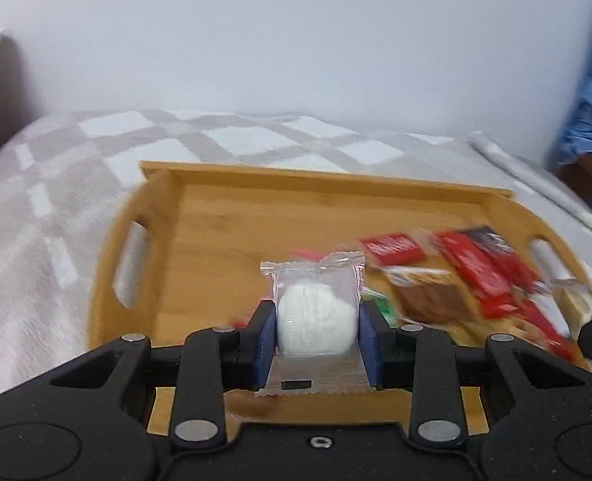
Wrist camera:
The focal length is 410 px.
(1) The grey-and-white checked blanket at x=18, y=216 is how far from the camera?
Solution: The camera is 12.6 in from the grey-and-white checked blanket at x=18, y=216.
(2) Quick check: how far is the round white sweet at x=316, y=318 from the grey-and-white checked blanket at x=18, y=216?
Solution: Straight line: 12.7 in.
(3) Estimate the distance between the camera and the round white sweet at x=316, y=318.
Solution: The depth is 5.5 in.
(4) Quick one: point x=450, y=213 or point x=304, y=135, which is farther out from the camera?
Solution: Point x=304, y=135, I'd say.
